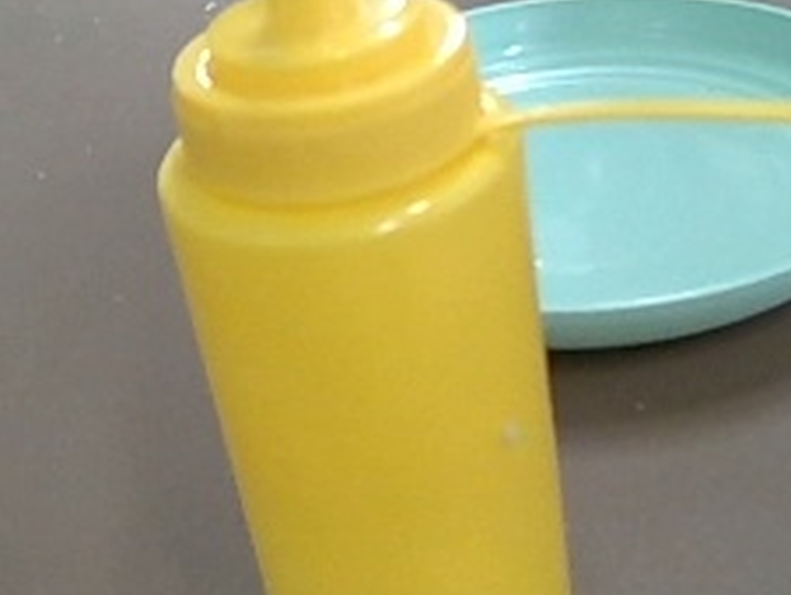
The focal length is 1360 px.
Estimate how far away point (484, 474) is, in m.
0.18
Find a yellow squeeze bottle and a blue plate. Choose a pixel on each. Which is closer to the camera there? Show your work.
Yellow squeeze bottle: pixel (341, 180), depth ~ 15.6 cm
Blue plate: pixel (677, 229), depth ~ 38.0 cm
Depths: 15.6 < 38.0
Answer: yellow squeeze bottle
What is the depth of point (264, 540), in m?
0.19
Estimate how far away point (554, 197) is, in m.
0.41
